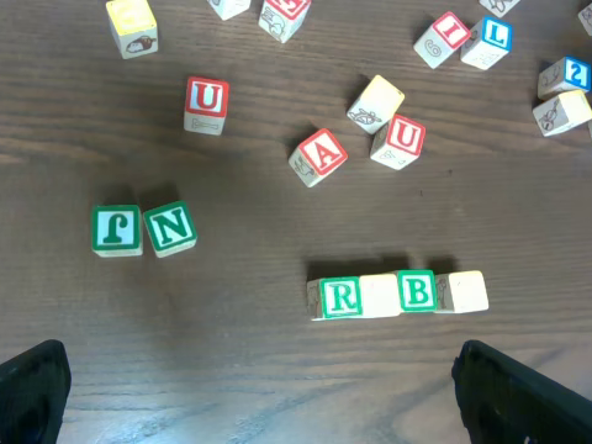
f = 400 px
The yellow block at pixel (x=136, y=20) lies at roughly 0.30 meters from the camera.
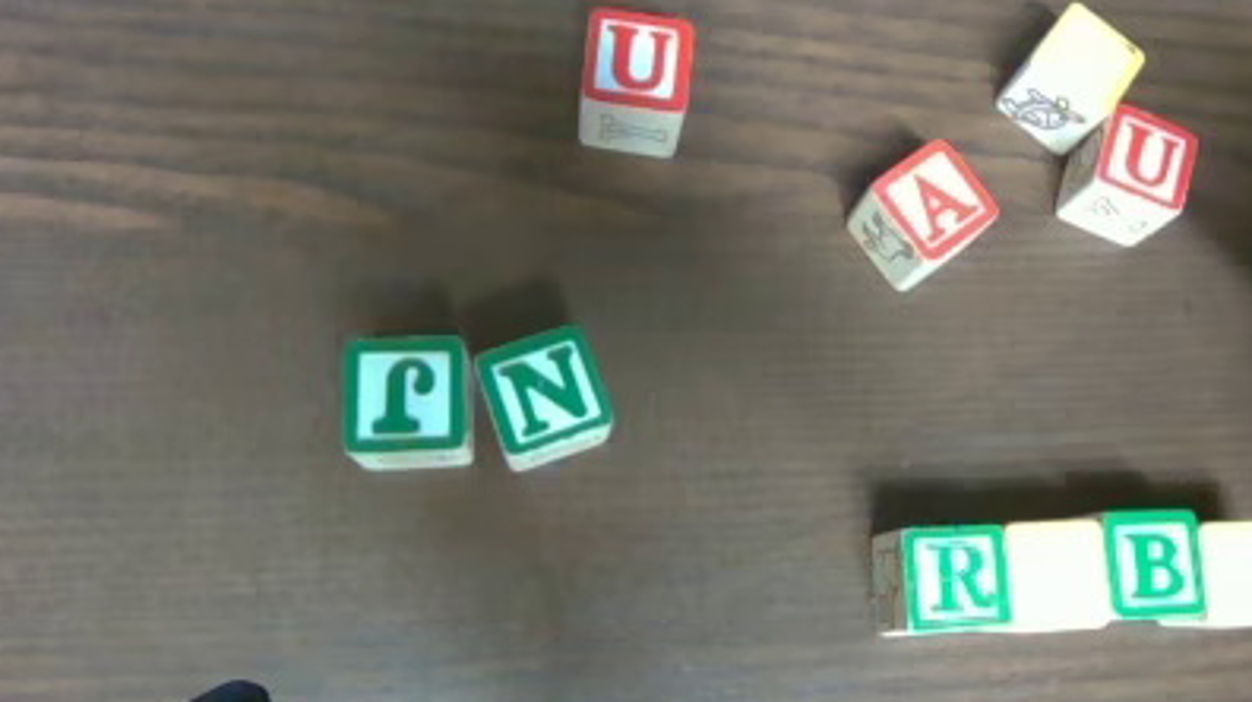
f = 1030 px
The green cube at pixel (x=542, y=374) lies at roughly 0.27 meters from the camera.
